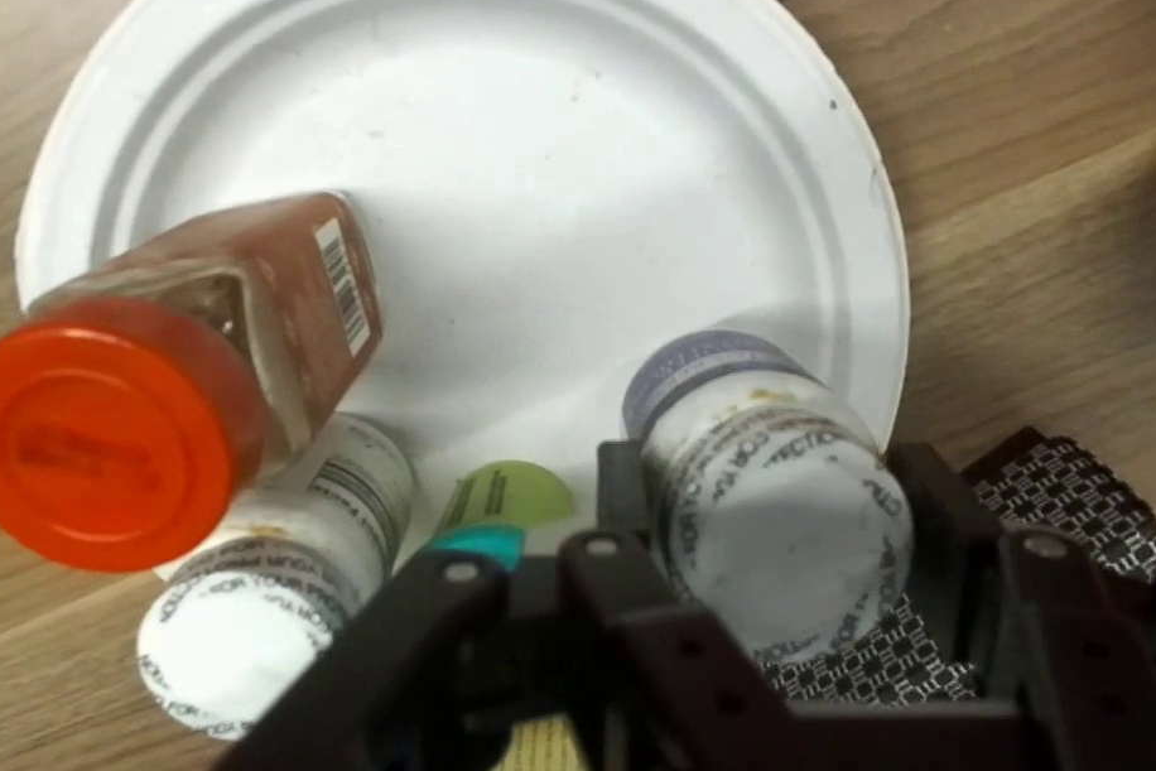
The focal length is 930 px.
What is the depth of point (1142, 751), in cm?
8.1
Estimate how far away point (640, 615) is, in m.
0.103
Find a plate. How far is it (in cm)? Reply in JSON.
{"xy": [571, 110], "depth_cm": 22.7}
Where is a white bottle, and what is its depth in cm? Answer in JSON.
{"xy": [289, 567], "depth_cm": 18.6}
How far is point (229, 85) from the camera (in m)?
0.217
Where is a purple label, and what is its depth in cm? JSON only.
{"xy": [704, 356], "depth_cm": 18.7}
